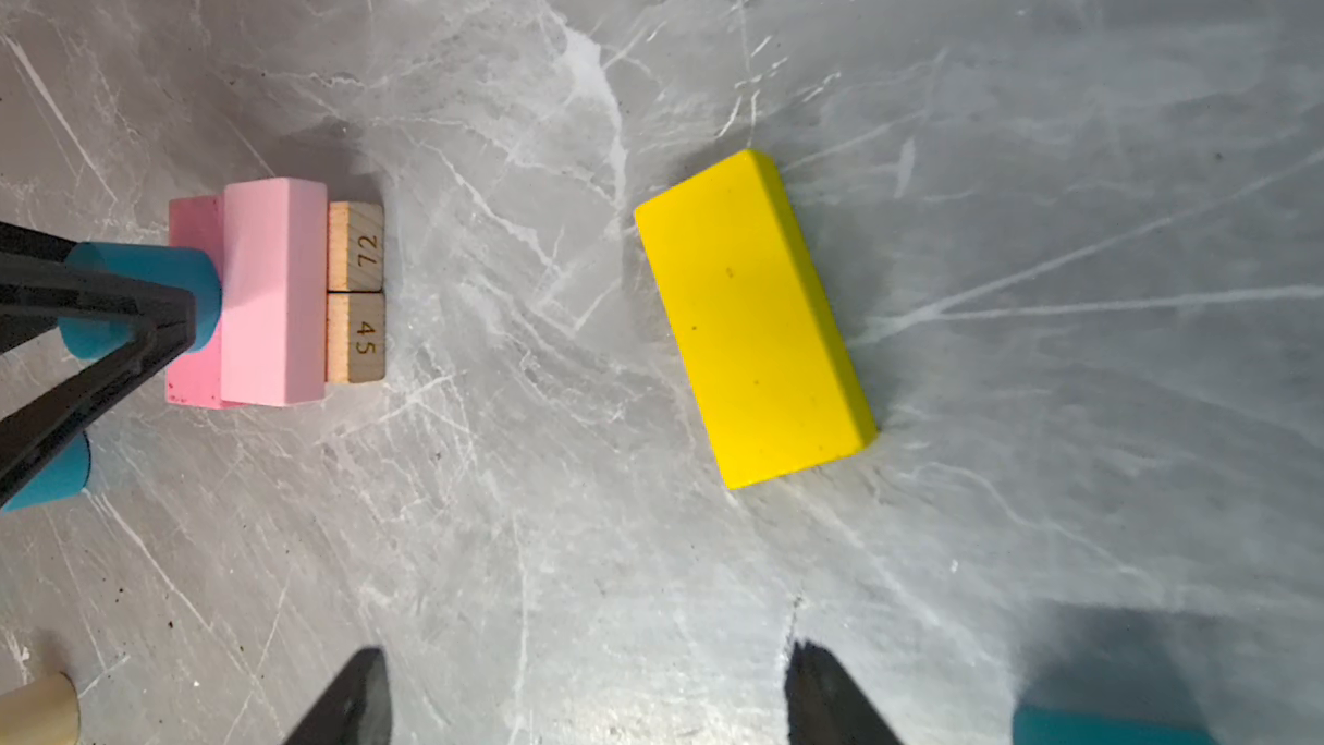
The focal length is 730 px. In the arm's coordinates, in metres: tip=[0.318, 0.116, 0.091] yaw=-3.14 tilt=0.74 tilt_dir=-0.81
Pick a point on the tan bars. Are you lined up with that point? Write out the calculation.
Tan bars: pixel (356, 291)
Going straight down, the gripper lands at: (772, 526)
Offset right in the image: about -0.119 m
Offset up in the image: about 0.050 m
Image right, in the arm's axes = (cos(yaw), sin(yaw)) = (cos(-3.14), sin(-3.14)) = (-1.000, -0.002)
Image up, in the arm's axes = (-sin(yaw), cos(yaw)) = (0.002, -1.000)
Move = offset right * image right + offset up * image up = -0.119 * (-1.000, -0.002) + 0.050 * (0.002, -1.000) = (0.119, -0.050) m
Target = tip + move = (0.318, 0.116) + (0.119, -0.050) = (0.437, 0.066) m
Distance to move = sqrt(0.119^2 + (-0.050)^2) = 0.129 m
Lined up (within 0.02 m)? 0.129 >= 0.02, so no
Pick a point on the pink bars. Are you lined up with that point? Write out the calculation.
Pink bars: pixel (272, 291)
Going straight down, the gripper lands at: (772, 526)
Offset right in the image: about -0.131 m
Offset up in the image: about 0.050 m
Image right, in the arm's axes = (cos(yaw), sin(yaw)) = (cos(-3.14), sin(-3.14)) = (-1.000, -0.002)
Image up, in the arm's axes = (-sin(yaw), cos(yaw)) = (0.002, -1.000)
Move = offset right * image right + offset up * image up = -0.131 * (-1.000, -0.002) + 0.050 * (0.002, -1.000) = (0.131, -0.050) m
Target = tip + move = (0.318, 0.116) + (0.131, -0.050) = (0.449, 0.066) m
Distance to move = sqrt(0.131^2 + (-0.050)^2) = 0.140 m
Lined up (within 0.02 m)? 0.140 >= 0.02, so no
